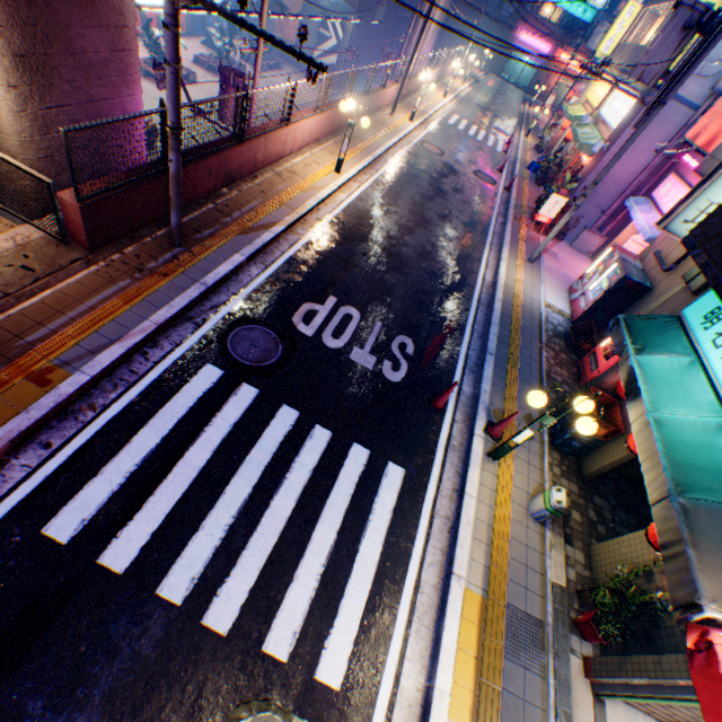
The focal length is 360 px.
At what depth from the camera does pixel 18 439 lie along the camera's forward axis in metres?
4.71

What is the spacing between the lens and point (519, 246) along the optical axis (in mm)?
14539

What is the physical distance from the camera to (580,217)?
16.0m

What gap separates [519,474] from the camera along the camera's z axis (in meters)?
7.18

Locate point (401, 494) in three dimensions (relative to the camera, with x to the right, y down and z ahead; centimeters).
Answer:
(69, 232, 625)

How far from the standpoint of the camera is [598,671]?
504 cm

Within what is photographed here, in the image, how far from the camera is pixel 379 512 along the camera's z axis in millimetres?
5922

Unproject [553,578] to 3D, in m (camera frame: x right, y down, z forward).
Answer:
(3.21, 3.63, 6.03)

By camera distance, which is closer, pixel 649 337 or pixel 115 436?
pixel 115 436

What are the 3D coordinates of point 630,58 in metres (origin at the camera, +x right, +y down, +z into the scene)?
(13.52, -15.22, 18.14)

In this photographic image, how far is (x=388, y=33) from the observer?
4612 cm

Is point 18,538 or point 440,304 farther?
point 440,304

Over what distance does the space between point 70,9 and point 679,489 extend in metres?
11.5

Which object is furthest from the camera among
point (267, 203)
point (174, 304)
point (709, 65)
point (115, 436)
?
point (709, 65)

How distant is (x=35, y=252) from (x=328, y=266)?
5.87m

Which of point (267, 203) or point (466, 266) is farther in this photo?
point (466, 266)

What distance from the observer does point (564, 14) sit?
46500mm

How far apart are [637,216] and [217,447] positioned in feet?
52.1

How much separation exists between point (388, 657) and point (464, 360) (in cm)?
629

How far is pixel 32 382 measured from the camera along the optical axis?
5102 millimetres

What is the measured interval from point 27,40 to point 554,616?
12276 mm

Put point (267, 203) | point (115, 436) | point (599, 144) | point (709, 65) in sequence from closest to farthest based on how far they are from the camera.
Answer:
point (115, 436)
point (267, 203)
point (709, 65)
point (599, 144)

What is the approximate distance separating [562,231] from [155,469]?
18.3 m
